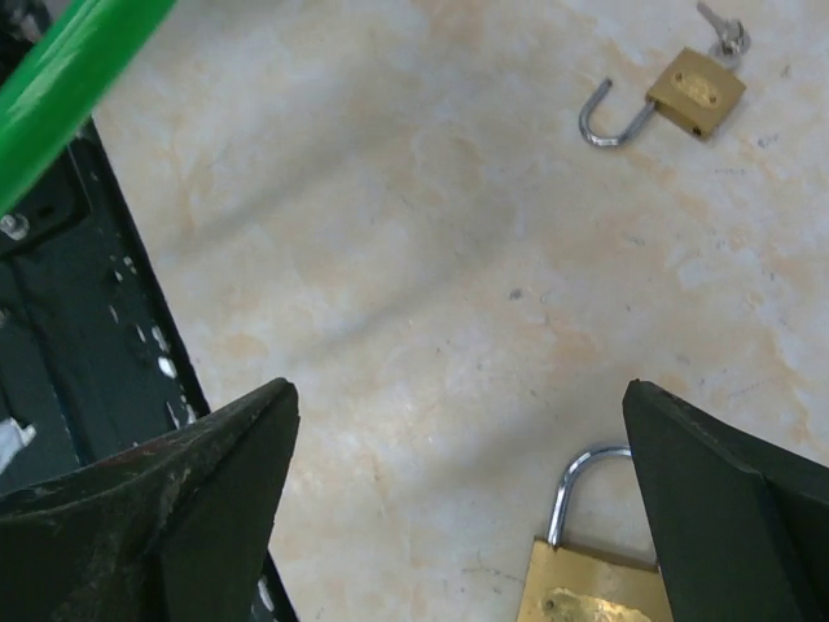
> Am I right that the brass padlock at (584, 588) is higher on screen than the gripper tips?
no
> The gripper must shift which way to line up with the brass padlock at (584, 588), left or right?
right
